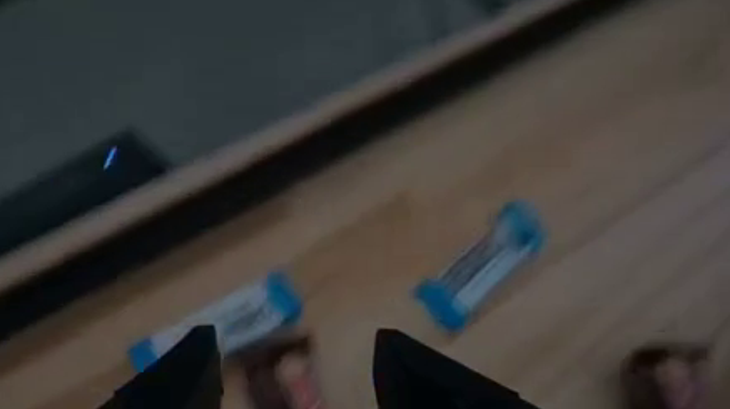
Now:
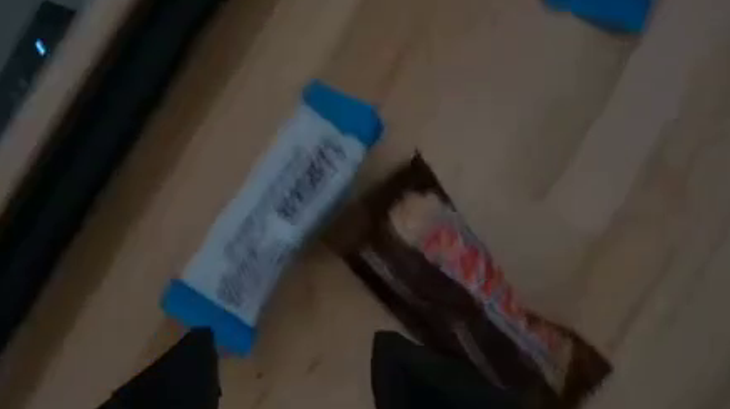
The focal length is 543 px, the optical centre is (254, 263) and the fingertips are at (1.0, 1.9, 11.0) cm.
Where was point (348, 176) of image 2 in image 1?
[268, 329]
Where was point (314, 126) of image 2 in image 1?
[264, 294]
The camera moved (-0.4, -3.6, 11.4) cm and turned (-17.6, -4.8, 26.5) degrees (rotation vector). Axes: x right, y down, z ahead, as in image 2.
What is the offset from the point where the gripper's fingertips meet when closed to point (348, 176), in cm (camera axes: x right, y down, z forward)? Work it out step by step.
In image 1: (268, 329)
Lens distortion: small
Corrected for the turn = (268, 329) rotated by (17.6, 4.8, -26.5) degrees = (303, 142)
Shift in x = 303 − 348 = -45 px
Pixels from centre = 303 − 254 = 49 px
Depth = (focal length × move right − pixels from centre × move ahead) ÷ shift = (543 × (-0.4) − 49 × 11.4) ÷ (-45) = (-217.2 − 558.6) ÷ (-45) = -775.8 ÷ (-45) = 17.2 cm
Right of the camera = (x − centre x) × depth ÷ focal length = (348 − 254) × 17.2 ÷ 543 = 3.0 cm
Down from the camera = (y − centre y) × depth ÷ focal length = (176 − 263) × 17.2 ÷ 543 = -2.8 cm
Offset = (right, down, depth) − fingertips = (3.0, -2.8, 17.2) − (1.0, 1.9, 11.0) = (2.0, -4.7, 6.2) cm
Would the fingertips close on that exact spot? no
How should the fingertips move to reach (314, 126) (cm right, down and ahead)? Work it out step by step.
In image 1: (264, 294)
Lens distortion: small
Corrected for the turn = (264, 294) rotated by (17.6, 4.8, -26.5) degrees = (284, 111)
Shift in x = 284 − 314 = -30 px
Pixels from centre = 284 − 254 = 30 px
Depth = (focal length × move right − pixels from centre × move ahead) ÷ shift = (543 × (-0.4) − 30 × 11.4) ÷ (-30) = (-217.2 − 342) ÷ (-30) = -559.2 ÷ (-30) = 18.6 cm
Right of the camera = (x − centre x) × depth ÷ focal length = (314 − 254) × 18.6 ÷ 543 = 2.1 cm
Down from the camera = (y − centre y) × depth ÷ focal length = (126 − 263) × 18.6 ÷ 543 = -4.7 cm
Offset = (right, down, depth) − fingertips = (2.1, -4.7, 18.6) − (1.0, 1.9, 11.0) = (1.1, -6.6, 7.6) cm
Would the fingertips close on that exact spot? no
